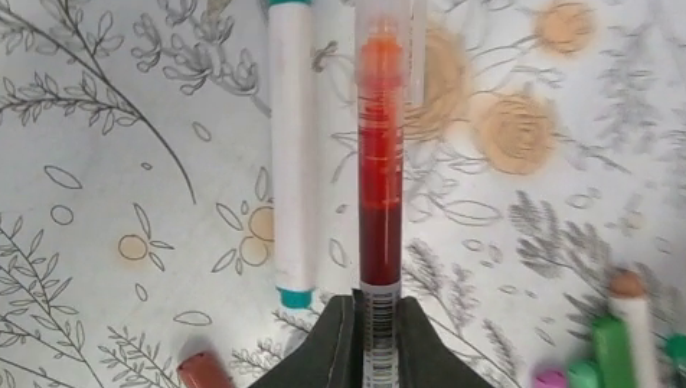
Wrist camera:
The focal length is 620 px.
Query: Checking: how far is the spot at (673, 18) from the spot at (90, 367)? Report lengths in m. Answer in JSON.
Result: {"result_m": 0.229}
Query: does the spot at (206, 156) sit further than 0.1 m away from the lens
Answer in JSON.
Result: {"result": true}
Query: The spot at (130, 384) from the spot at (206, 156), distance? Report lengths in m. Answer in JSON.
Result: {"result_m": 0.078}
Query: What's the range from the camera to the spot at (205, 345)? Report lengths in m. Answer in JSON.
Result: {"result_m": 0.203}
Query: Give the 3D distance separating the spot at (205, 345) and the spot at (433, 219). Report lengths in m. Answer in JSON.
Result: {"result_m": 0.086}
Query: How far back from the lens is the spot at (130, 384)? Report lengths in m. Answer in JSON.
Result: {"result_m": 0.202}
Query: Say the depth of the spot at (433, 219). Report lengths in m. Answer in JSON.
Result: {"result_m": 0.209}
